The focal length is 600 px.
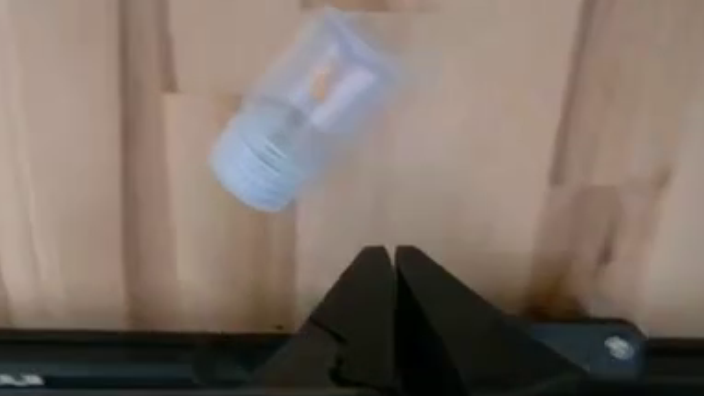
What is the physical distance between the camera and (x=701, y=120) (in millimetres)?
212

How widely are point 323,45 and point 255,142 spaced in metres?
0.04

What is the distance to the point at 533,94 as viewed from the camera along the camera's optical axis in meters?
0.20

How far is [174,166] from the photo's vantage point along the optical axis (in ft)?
0.69

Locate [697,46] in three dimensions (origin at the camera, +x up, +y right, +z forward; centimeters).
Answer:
(5.1, 11.5, 20.1)

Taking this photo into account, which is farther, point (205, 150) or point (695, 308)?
point (695, 308)

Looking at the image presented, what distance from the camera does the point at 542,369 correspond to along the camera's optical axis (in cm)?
6.4

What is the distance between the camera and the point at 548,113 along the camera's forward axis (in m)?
0.21

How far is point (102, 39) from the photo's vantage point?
192 mm

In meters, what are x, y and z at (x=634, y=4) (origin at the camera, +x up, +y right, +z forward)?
(0.063, 0.092, 0.194)

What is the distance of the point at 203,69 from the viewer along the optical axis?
19.7cm

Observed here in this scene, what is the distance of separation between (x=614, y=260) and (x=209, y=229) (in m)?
0.16

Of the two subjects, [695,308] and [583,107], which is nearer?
[583,107]

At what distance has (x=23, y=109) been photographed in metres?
0.20

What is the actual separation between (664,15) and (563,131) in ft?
0.16

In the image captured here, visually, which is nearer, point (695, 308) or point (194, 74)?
point (194, 74)

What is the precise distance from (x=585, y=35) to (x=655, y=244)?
0.290 ft
